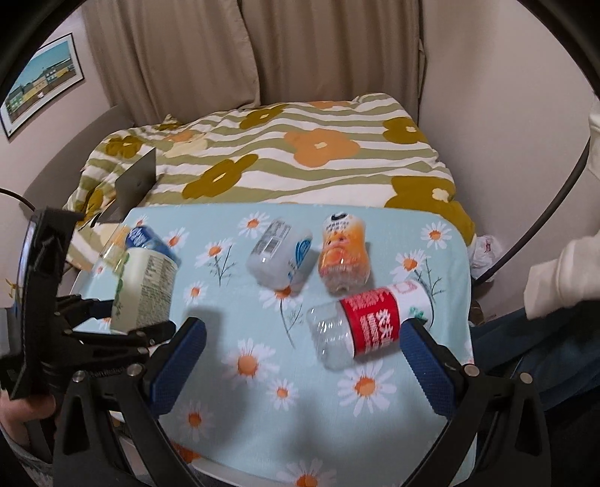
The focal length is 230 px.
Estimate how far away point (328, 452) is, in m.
0.174
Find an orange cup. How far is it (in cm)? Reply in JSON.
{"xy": [343, 255], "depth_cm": 24.6}
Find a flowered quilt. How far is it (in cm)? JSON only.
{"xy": [300, 157], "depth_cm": 78.3}
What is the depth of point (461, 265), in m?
0.256
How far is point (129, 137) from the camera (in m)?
0.991
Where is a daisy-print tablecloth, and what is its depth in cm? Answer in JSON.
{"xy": [284, 423], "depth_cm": 19.9}
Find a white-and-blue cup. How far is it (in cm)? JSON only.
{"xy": [279, 255], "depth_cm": 25.9}
